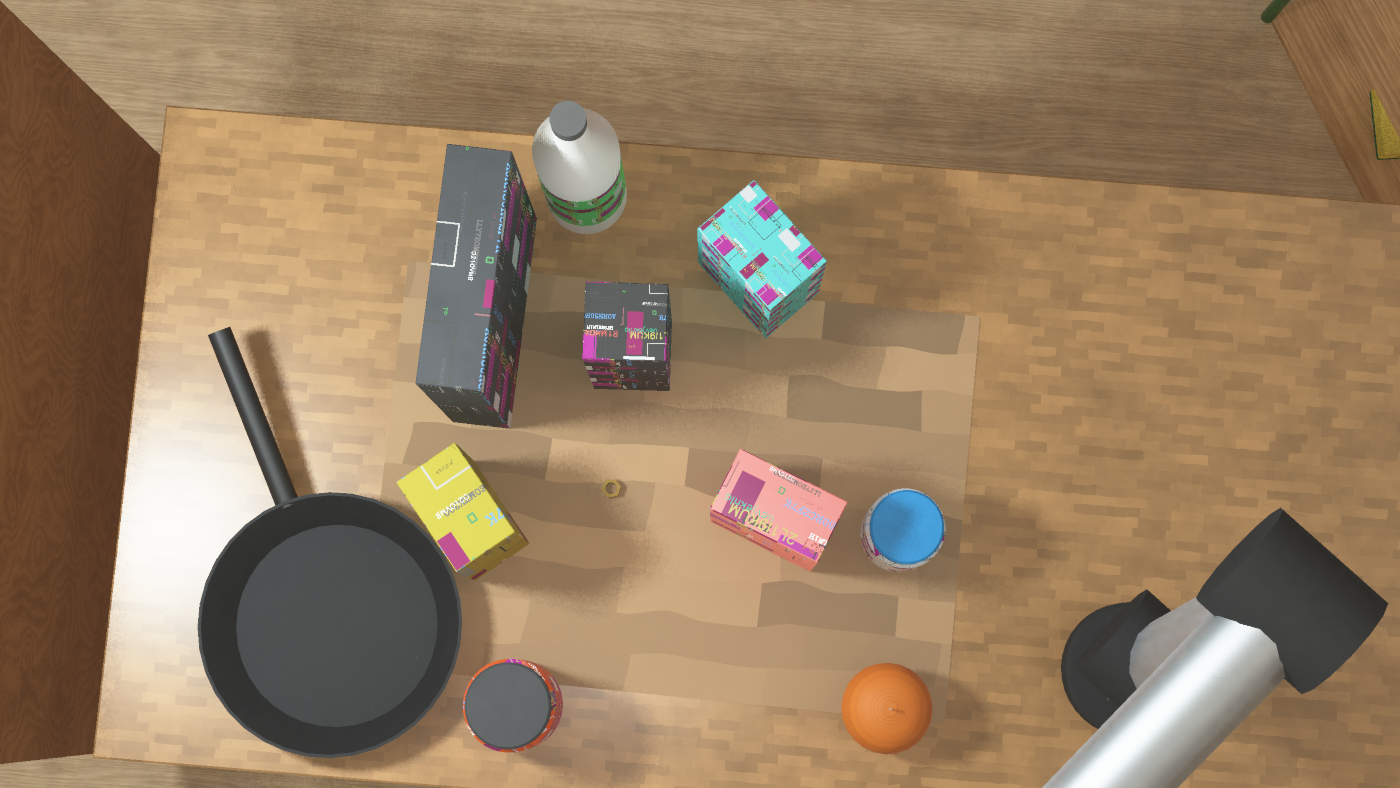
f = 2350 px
Question: Depth of the bottle at (580, 168) from the viewer (feet)? Just the number.
Answer: 6.6

Question: How far are the bottle at (580, 168) and the box at (462, 512) from each other (feet)? Just the number.
Answer: 1.0

Question: Give the depth of the box at (462, 512) relative to the camera. In feet, please. Just the number.
Answer: 6.6

Question: Taking depth into account, what's the distance between pixel (252, 570) and pixel (889, 716) (feet)? Just the number.
Answer: 2.0

